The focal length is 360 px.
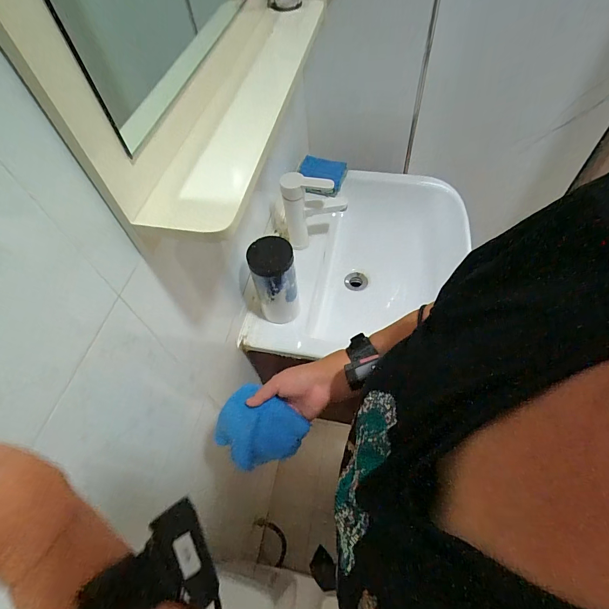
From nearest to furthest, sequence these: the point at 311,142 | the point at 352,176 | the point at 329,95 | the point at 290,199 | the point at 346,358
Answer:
the point at 346,358 < the point at 290,199 < the point at 329,95 < the point at 352,176 < the point at 311,142

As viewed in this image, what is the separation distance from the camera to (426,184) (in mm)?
1019

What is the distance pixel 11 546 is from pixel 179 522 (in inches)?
4.07

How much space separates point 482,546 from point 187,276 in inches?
25.39

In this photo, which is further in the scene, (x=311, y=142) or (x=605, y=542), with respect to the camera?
(x=311, y=142)

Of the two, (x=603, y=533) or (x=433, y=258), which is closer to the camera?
(x=603, y=533)

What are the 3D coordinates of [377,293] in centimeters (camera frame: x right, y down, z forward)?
(21.5, -3.2, 104.7)

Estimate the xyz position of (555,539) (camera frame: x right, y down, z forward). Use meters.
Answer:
(0.106, 0.099, 0.151)

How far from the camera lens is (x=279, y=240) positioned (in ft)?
2.177

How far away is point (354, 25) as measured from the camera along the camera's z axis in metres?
0.542

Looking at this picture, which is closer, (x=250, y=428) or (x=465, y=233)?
(x=250, y=428)

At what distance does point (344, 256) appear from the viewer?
98.4 centimetres

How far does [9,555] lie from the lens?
21.2cm

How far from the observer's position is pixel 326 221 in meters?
0.941

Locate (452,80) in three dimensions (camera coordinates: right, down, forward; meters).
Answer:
(0.384, -0.583, 0.928)

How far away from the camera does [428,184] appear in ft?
3.349

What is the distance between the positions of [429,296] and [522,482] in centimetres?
97.6

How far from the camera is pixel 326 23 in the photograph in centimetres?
51.9

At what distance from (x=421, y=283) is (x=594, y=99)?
650mm

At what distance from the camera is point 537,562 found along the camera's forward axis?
0.152 m

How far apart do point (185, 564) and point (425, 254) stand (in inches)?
39.07

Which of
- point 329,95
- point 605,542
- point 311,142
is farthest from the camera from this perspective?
point 311,142

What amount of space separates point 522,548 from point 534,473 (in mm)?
33
